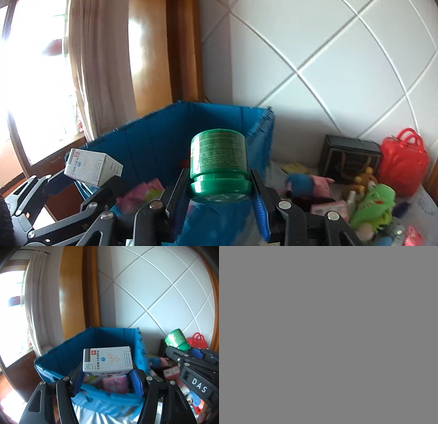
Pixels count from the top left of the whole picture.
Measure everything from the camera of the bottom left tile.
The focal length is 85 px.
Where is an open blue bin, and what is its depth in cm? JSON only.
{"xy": [66, 353], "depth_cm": 40.9}
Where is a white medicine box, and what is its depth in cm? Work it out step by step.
Position in the image: (107, 360)
Edge pixels: (82, 362), (131, 359)
Apparent size = sqrt((131 - 82)^2 + (362 - 359)^2) = 49 px
Physical size ≈ 5.9 cm
Depth = focal length * physical size / apparent size = 85 * 5.9 / 49 = 10.2 cm
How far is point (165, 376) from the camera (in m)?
0.408
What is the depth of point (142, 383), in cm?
6.9
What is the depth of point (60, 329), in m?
1.071
